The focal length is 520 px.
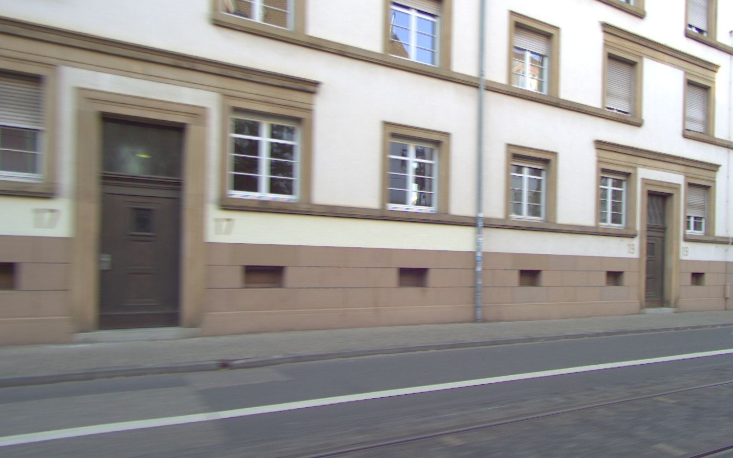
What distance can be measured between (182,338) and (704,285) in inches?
643

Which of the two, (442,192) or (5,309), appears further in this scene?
(442,192)

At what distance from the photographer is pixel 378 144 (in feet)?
36.8

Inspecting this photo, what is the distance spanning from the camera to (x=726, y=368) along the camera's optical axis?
7.03 metres

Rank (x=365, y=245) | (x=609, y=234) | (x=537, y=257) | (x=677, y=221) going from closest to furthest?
(x=365, y=245), (x=537, y=257), (x=609, y=234), (x=677, y=221)

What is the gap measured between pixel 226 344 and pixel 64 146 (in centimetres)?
393

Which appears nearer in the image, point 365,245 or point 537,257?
point 365,245

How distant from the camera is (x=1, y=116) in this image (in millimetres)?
8527

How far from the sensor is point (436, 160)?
12031 millimetres

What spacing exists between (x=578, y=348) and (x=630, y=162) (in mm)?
8389

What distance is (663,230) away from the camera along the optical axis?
15.9 meters

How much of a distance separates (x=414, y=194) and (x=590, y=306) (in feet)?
19.0

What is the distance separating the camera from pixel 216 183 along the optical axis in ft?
31.6

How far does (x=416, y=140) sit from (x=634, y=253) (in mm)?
8001

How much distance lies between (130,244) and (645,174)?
14.0m

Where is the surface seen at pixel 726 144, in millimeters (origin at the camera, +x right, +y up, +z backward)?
(12635, 2872, -17297)

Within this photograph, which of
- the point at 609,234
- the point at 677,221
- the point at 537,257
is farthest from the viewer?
the point at 677,221

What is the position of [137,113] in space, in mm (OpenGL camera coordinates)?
(-3849, 1866, -9179)

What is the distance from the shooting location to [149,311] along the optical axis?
9.38 metres

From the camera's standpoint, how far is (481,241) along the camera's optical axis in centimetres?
1233

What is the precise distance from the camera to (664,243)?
15.8m

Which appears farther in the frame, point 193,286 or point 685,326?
point 685,326

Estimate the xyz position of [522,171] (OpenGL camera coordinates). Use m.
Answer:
(4.09, 1.43, -13.29)
